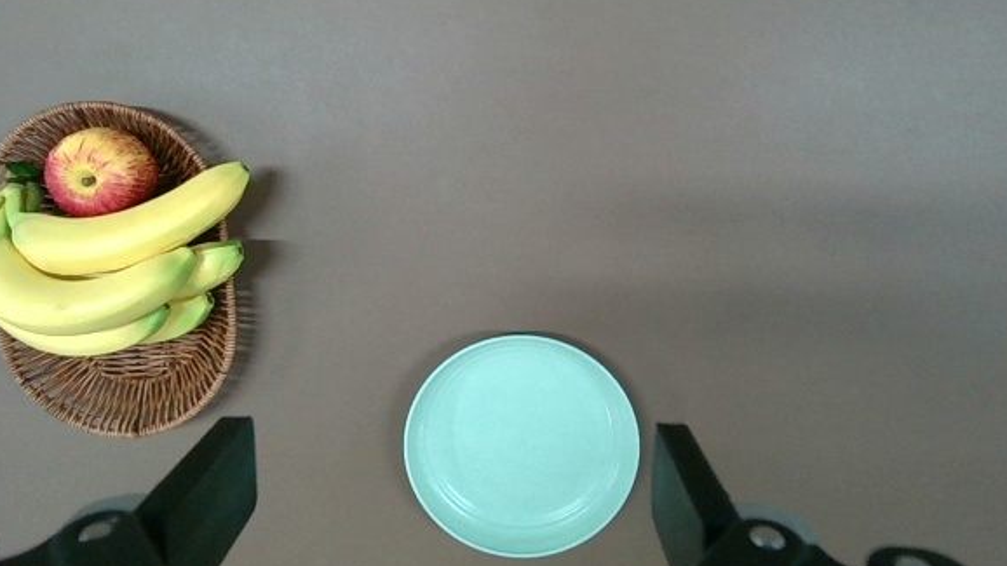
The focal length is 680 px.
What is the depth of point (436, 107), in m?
0.560
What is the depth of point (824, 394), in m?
0.581
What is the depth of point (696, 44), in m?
0.549
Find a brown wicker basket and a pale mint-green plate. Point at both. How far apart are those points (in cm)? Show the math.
Brown wicker basket: at (138, 390), depth ≈ 58.5 cm
Pale mint-green plate: at (521, 437), depth ≈ 58.9 cm
Gap across the image ≈ 33.7 cm
Depth gap = 58.9 - 58.5 = 0.4 cm
Total distance = √(gap across the image² + depth gap²) = √(33.7² + 0.4²) = 33.7 cm
